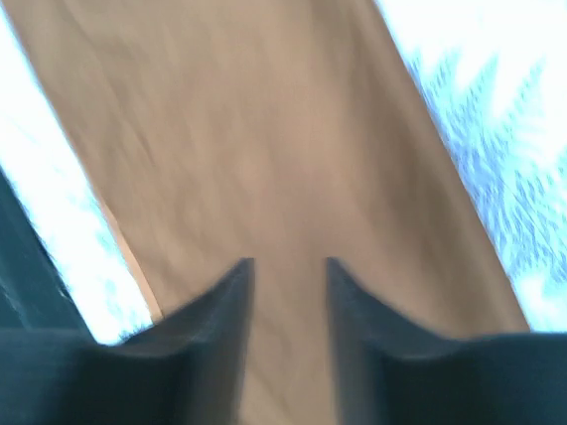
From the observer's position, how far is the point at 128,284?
12.07 inches

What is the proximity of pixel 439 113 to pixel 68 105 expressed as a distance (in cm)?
26.4

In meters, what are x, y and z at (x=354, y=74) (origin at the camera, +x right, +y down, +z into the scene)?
(0.039, -0.075, 0.211)

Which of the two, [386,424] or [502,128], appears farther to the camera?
[502,128]

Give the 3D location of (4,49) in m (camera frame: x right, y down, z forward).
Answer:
(-0.222, -0.130, 0.313)

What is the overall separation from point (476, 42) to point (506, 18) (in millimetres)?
16

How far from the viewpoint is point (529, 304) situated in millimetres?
198

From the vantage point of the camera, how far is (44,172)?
0.321 m

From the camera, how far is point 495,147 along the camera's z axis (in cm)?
19.2

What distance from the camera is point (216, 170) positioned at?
255mm

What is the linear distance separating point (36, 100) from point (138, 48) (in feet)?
0.364

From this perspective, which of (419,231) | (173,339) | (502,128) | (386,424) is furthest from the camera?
(419,231)

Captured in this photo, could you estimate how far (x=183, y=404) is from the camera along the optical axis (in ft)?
0.170

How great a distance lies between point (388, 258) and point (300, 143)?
84mm

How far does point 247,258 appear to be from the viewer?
25.8 cm

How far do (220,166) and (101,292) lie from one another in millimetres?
159

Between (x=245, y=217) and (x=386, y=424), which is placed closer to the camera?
(x=386, y=424)

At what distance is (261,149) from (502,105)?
0.435ft

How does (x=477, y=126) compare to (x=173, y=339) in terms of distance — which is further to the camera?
(x=477, y=126)

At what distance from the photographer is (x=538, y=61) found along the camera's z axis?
17.9cm

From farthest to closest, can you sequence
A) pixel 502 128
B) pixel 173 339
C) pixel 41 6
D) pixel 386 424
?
pixel 41 6, pixel 502 128, pixel 173 339, pixel 386 424

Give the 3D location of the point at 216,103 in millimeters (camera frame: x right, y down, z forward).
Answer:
(-42, -68, 247)

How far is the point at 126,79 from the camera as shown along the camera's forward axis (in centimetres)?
27.1
